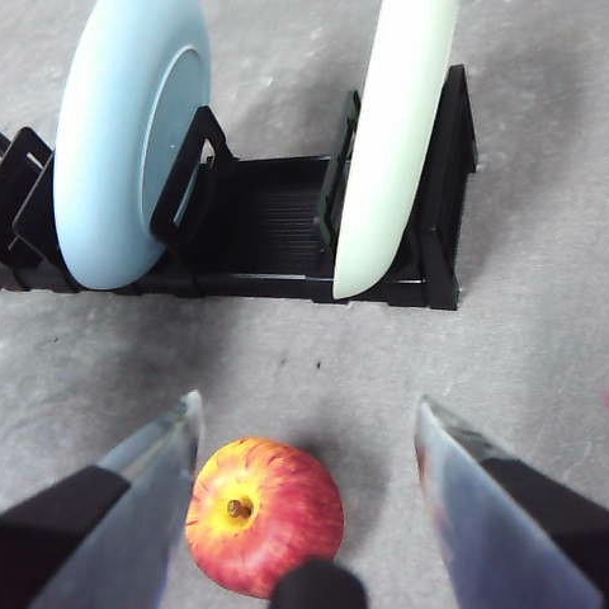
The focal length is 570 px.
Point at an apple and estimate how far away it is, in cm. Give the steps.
Position in the image: (264, 515)
Endpoints: (192, 555), (327, 470)
Span in the image = √((327 - 192)² + (555 - 470)²) = 160 px
Physical span ≈ 7.1 cm
Distance from the camera = focal length · physical span / span in the image = 570 · 7.1 / 160 = 25.3 cm
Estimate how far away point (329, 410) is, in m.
0.334
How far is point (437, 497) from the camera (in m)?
0.116
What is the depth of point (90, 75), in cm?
26.1
